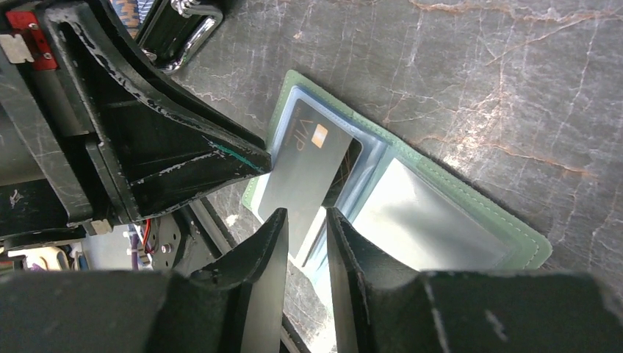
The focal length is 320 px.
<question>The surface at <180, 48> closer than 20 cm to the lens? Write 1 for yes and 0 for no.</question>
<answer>0</answer>
